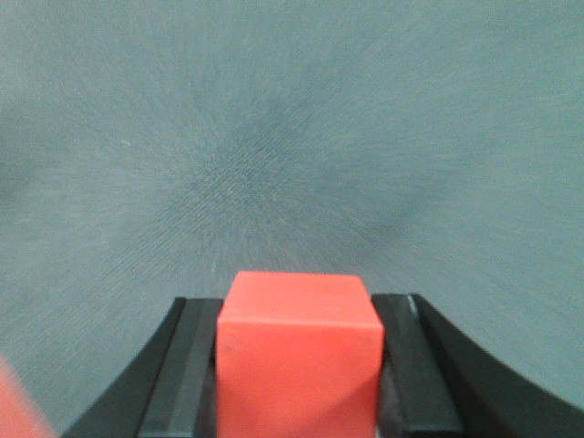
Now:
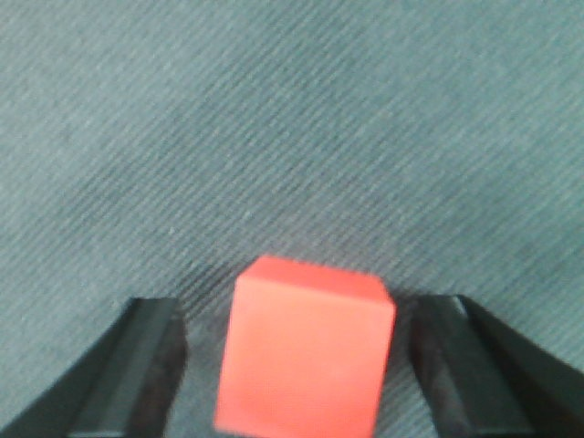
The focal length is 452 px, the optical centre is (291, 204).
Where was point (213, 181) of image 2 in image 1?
[266, 206]
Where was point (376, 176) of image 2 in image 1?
[342, 204]
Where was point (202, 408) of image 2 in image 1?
hidden
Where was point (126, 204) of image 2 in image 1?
[224, 218]
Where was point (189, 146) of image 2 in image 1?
[255, 191]
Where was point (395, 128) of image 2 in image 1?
[349, 183]
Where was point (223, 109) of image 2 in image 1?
[271, 174]
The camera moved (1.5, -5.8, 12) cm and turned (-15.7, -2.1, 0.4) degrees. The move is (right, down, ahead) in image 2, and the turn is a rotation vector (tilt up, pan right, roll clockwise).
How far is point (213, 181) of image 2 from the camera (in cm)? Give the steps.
Match in image 1: (266, 206)
Lens distortion: small
Without the rotation = (266, 206) rotated by (15.7, 2.1, -0.4) degrees = (282, 79)
Shift in y = 79 − 181 = -102 px
Pixels from centre = 79 − 204 = -125 px
Depth = (focal length × move down − pixels from centre × move ahead) ÷ shift = (452 × (-5.8) − (-125) × 12) ÷ (-102) = (-2621.6 − (-1500)) ÷ (-102) = -1121.6 ÷ (-102) = 11.0 cm
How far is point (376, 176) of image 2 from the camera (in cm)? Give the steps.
Match in image 1: (342, 204)
Lens distortion: small
Without the rotation = (342, 204) rotated by (15.7, 2.1, -0.4) degrees = (361, 76)
Shift in y = 76 − 176 = -100 px
Pixels from centre = 76 − 204 = -128 px
Depth = (focal length × move down − pixels from centre × move ahead) ÷ shift = (452 × (-5.8) − (-128) × 12) ÷ (-100) = (-2621.6 − (-1536)) ÷ (-100) = -1085.6 ÷ (-100) = 10.9 cm
